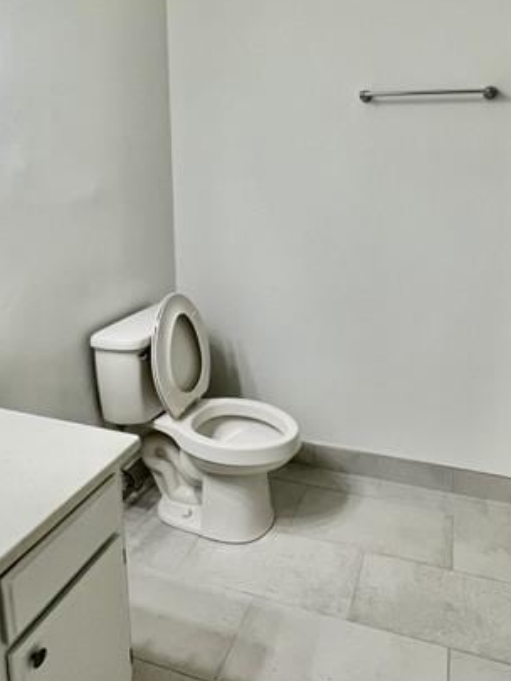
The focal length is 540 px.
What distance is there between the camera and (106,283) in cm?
202

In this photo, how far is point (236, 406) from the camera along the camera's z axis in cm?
222

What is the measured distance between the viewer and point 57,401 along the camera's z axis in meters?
1.88

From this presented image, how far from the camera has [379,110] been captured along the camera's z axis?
1.91 meters

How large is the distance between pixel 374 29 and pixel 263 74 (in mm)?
469

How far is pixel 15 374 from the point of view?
5.54 ft

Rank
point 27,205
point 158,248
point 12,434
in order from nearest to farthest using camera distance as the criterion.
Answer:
point 12,434
point 27,205
point 158,248

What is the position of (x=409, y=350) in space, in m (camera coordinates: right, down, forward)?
(0.62, 0.02, 2.18)

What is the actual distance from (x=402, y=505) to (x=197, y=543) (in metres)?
0.81

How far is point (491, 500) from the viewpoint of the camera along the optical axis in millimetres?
2263

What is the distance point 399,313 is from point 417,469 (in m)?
0.67

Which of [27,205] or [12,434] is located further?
[27,205]

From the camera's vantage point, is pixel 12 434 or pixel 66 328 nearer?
pixel 12 434

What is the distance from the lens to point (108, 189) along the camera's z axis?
194cm

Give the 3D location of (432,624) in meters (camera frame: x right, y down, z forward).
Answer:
(0.53, 0.81, 1.75)

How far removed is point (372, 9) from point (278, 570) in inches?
79.0

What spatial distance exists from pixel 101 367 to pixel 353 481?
1.16 meters

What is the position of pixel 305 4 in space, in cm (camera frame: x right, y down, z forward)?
(19, -130, 188)

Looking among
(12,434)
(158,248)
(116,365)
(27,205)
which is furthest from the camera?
(158,248)

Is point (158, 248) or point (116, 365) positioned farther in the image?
point (158, 248)

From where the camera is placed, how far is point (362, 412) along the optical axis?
7.70 feet

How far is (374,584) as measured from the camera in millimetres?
1901

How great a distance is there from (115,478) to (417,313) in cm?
133
